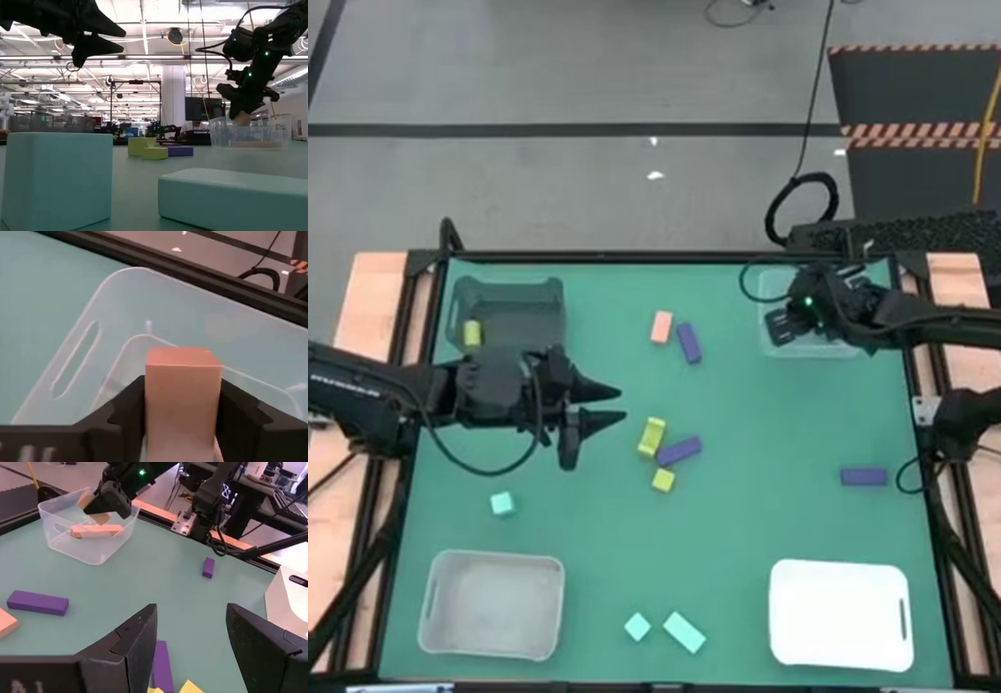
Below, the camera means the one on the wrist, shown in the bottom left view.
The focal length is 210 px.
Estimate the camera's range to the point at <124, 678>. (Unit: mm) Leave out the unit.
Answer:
56
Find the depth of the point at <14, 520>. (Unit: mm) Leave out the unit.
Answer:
451
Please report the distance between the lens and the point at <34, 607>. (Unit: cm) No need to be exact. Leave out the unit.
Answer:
31
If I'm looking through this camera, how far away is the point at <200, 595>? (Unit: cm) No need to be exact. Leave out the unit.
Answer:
44
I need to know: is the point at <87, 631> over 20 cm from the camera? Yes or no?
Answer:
Yes
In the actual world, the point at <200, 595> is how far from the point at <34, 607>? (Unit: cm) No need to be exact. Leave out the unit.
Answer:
30
